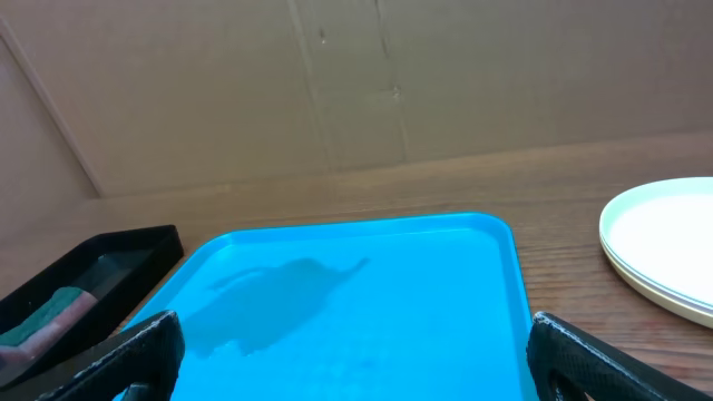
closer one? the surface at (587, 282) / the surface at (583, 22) the surface at (587, 282)
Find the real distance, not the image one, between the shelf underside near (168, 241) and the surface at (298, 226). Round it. not in frame
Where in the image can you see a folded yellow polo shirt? not visible
